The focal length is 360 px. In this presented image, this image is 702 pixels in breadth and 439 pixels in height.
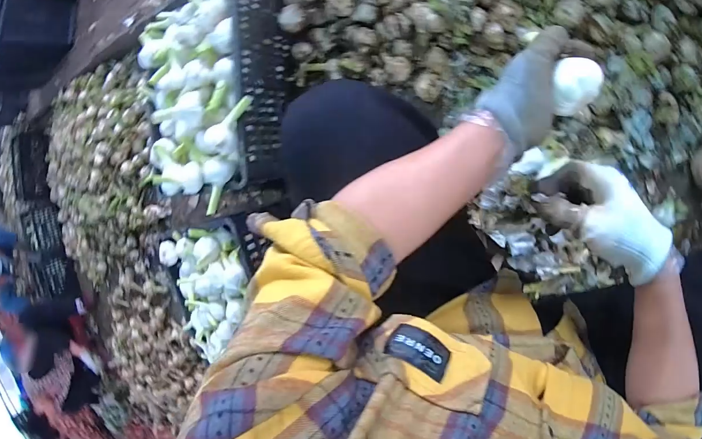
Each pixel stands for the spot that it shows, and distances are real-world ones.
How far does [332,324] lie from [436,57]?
0.55 meters

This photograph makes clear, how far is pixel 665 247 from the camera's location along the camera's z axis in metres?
0.21

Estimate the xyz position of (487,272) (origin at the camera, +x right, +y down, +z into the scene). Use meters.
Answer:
(0.150, 0.059, 0.371)

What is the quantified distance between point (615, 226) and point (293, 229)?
0.26 metres

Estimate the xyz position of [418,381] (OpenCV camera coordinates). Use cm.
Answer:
(4.2, 10.5, 21.0)

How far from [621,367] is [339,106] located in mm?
401

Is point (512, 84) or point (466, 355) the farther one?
point (512, 84)

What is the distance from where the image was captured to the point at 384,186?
27.2cm

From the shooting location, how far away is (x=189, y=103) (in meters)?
0.56

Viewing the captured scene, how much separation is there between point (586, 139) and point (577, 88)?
14.46 inches

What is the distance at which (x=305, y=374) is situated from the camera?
185 millimetres

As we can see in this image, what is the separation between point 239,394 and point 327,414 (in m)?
0.05

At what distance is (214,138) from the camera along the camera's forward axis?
55.6 centimetres

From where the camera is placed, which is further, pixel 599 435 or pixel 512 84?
pixel 512 84

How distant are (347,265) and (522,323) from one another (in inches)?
8.20

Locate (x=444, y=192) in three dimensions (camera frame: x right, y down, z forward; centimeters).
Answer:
(7.5, -2.1, 27.8)

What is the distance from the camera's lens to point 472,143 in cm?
26.7

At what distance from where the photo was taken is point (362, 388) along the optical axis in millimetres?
211

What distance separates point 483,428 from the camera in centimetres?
18.7

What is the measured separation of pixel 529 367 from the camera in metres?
0.24
